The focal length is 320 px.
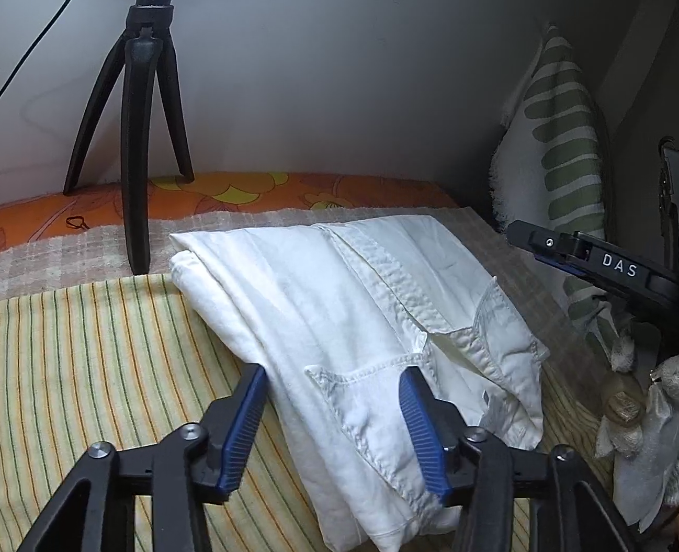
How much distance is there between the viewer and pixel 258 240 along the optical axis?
17.9cm

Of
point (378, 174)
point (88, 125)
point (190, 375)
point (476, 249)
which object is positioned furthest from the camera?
point (378, 174)

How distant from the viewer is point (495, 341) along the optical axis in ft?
0.678

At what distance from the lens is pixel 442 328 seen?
191 millimetres

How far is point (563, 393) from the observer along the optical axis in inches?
9.94

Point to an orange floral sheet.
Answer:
[37, 216]

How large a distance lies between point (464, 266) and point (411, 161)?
0.839ft

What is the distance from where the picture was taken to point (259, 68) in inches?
9.61

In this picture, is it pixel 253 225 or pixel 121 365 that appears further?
pixel 253 225

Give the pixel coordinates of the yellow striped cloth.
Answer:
(37,384)

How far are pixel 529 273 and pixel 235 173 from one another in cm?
41.4

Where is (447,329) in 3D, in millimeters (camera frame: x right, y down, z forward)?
(68, 33, 191)

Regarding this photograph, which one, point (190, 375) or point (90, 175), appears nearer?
point (190, 375)

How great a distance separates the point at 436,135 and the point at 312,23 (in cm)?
26.8

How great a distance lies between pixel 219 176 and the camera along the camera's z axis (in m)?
0.302

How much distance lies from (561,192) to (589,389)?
0.320m

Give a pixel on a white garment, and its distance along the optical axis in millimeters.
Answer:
[355, 336], 156 millimeters

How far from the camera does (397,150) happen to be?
0.422 m

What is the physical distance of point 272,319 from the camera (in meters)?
0.141

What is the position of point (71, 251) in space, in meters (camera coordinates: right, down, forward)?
(-0.188, -0.019, 0.167)

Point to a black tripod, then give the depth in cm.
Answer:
[142, 132], 15.6 cm
